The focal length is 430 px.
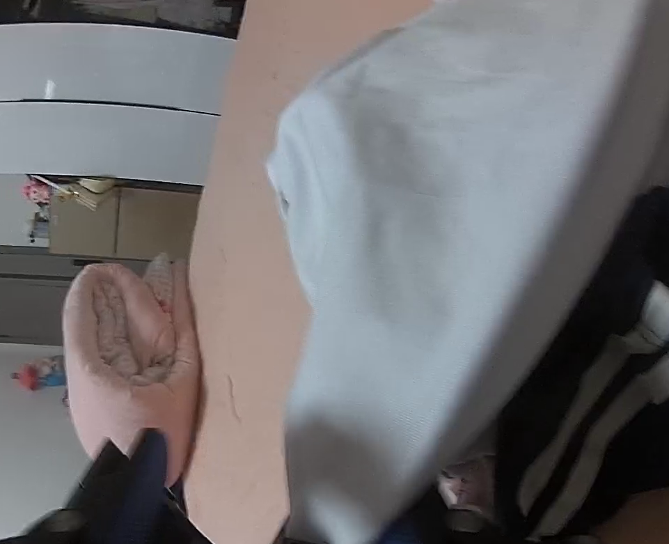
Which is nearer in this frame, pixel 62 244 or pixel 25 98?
pixel 25 98

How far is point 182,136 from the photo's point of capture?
6.298ft

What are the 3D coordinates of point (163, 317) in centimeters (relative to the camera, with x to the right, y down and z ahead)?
(-52.5, 13.6, 124.5)

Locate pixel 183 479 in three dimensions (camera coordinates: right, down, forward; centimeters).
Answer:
(-48.4, 67.8, 122.8)

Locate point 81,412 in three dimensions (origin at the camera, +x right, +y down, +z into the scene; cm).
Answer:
(-72.7, 39.7, 103.8)

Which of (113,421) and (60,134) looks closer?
(113,421)

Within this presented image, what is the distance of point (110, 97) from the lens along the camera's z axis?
66.06 inches

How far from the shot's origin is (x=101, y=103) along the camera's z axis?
1.68 m

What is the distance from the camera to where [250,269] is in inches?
28.16

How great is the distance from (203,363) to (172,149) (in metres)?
1.30

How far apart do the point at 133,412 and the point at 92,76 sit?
1.53m

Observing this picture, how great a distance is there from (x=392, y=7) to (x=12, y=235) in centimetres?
289.0

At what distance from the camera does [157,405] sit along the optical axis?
1.01 meters

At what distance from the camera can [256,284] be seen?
0.67 m

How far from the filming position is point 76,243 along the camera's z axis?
6.722 ft

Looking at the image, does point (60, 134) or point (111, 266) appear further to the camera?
point (60, 134)

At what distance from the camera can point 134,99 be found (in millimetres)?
1727

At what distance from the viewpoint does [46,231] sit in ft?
6.78

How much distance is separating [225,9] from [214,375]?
165.8cm

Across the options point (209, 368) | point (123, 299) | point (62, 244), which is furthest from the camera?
point (62, 244)

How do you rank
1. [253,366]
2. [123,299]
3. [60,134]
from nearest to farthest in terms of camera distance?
[253,366] < [123,299] < [60,134]

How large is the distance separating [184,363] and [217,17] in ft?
5.08

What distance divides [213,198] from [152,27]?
113.5 centimetres
